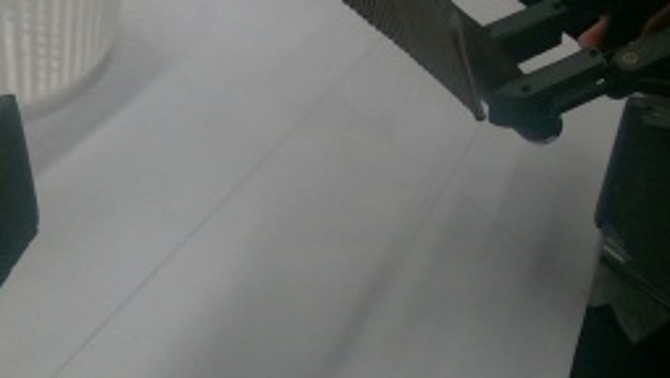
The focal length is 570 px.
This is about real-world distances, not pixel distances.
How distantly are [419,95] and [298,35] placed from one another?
0.301 feet

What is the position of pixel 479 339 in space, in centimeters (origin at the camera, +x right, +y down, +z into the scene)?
(7.4, 7.9, 31.0)

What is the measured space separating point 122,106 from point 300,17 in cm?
15.0

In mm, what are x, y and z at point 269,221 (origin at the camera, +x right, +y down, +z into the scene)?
(-34, 17, 292)

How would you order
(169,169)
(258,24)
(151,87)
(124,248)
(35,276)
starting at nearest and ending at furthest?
(35,276) < (124,248) < (169,169) < (151,87) < (258,24)

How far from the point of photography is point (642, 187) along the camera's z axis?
0.278ft

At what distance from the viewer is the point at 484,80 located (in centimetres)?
21.2

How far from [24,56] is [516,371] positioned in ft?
0.93

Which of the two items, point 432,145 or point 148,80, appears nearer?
point 148,80

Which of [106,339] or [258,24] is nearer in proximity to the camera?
[106,339]

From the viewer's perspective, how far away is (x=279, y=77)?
34.8 centimetres

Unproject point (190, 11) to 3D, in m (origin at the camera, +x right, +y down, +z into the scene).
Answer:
(-0.091, -0.111, 0.345)

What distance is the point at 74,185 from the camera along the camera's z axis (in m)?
0.26

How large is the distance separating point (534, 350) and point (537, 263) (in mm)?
58

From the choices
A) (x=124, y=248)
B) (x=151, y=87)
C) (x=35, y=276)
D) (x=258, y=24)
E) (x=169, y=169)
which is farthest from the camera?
(x=258, y=24)

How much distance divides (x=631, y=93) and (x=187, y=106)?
21.0cm

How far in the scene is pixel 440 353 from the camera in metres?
0.29

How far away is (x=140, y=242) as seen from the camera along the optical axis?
0.26 m

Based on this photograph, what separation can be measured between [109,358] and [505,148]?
0.29 meters

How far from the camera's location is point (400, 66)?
402 mm

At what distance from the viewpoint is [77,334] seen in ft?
0.74

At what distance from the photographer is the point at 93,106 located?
0.28 m

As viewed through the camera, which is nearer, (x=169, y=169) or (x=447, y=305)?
(x=169, y=169)
